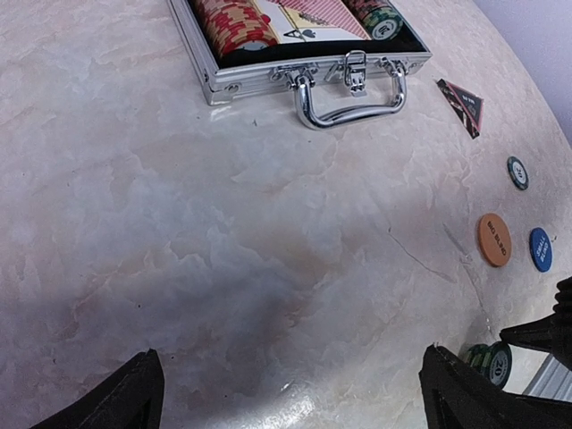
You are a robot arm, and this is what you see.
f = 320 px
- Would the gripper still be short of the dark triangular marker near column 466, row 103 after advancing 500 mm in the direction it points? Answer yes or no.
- No.
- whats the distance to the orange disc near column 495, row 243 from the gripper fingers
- 23.1 cm.
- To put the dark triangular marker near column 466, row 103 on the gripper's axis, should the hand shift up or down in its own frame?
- Up.
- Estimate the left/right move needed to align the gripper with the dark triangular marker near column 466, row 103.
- Right 18.7 cm.
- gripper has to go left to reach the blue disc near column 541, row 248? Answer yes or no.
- No.
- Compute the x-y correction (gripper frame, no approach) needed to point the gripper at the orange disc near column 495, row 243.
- Right 18.2 cm, down 3.8 cm.
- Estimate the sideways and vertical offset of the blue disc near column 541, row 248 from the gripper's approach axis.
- Right 27.1 cm, down 5.9 cm.
